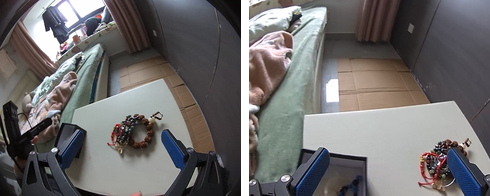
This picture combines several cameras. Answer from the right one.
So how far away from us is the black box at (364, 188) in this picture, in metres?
0.161

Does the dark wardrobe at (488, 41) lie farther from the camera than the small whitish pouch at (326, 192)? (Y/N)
Y

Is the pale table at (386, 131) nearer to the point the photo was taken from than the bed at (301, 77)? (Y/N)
Y

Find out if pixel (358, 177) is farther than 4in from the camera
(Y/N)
Y

